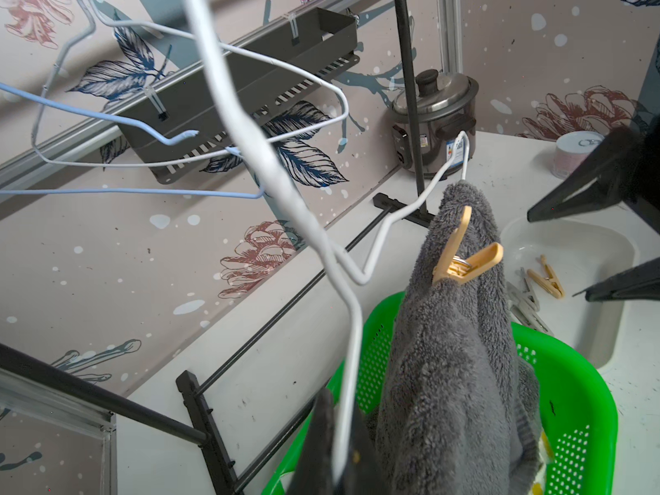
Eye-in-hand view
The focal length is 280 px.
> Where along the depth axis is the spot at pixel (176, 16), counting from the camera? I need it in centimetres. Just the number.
46.1
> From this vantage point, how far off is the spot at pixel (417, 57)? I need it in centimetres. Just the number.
75.3
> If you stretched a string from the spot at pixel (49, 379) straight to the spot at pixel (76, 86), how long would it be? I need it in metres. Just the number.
0.396
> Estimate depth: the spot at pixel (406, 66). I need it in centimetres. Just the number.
44.3
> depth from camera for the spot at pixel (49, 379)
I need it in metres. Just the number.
0.293
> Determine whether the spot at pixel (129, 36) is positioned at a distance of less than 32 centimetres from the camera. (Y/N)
N
